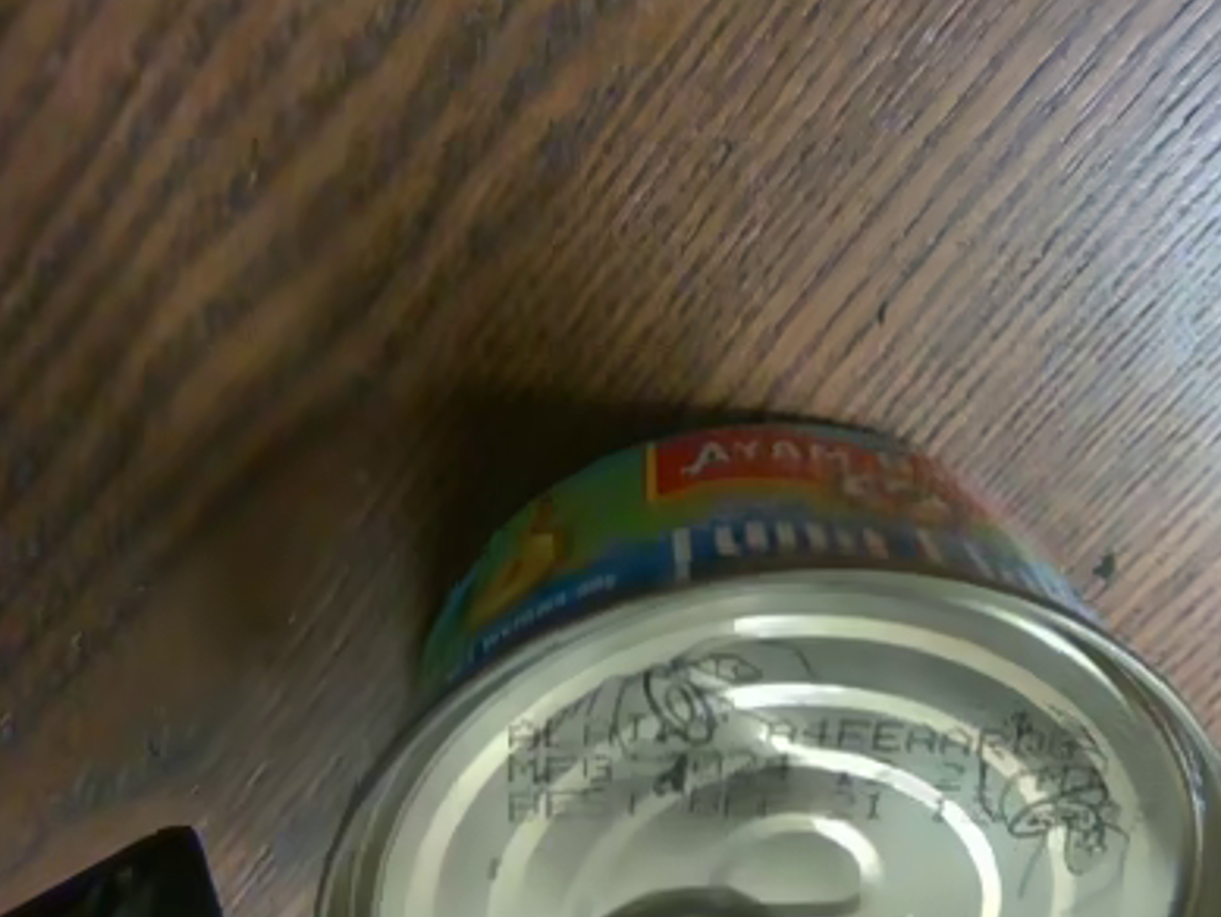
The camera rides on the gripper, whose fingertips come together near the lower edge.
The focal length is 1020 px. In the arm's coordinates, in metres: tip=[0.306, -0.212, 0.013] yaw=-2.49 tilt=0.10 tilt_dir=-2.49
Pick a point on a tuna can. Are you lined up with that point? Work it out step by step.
Tuna can: pixel (798, 711)
Going straight down, the gripper lands at: (748, 882)
Offset right in the image ≈ 0.003 m
Offset up in the image ≈ 0.025 m
Image right, in the arm's axes = (cos(yaw), sin(yaw)) = (cos(-2.49), sin(-2.49)) = (-0.795, -0.606)
Image up, in the arm's axes = (-sin(yaw), cos(yaw)) = (0.606, -0.795)
Move = offset right × image right + offset up × image up = 0.003 × (-0.795, -0.606) + 0.025 × (0.606, -0.795) = (0.013, -0.022) m
New position = tip + move = (0.306, -0.212) + (0.013, -0.022) = (0.319, -0.234) m
Length of the move = √(0.013² + (-0.022)²) = 0.026 m
Lined up (within 0.02 m)? 0.026 ≥ 0.02, so no
